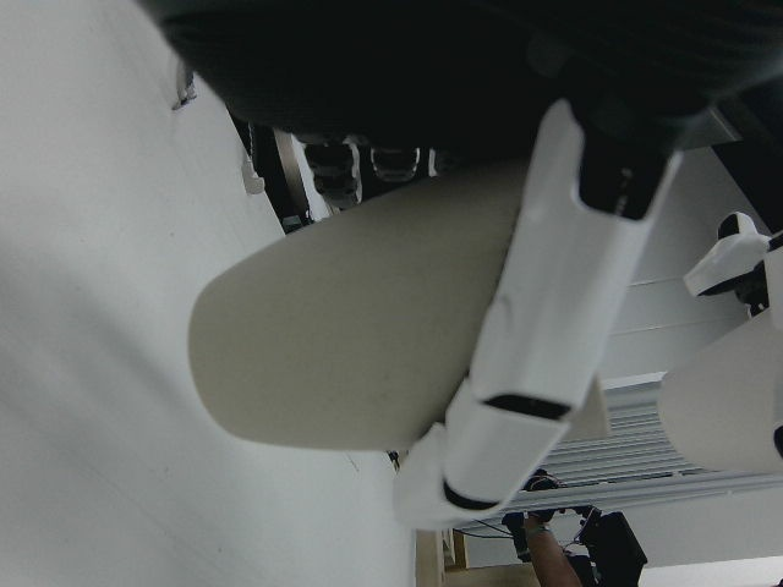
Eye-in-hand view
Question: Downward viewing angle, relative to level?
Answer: 9°

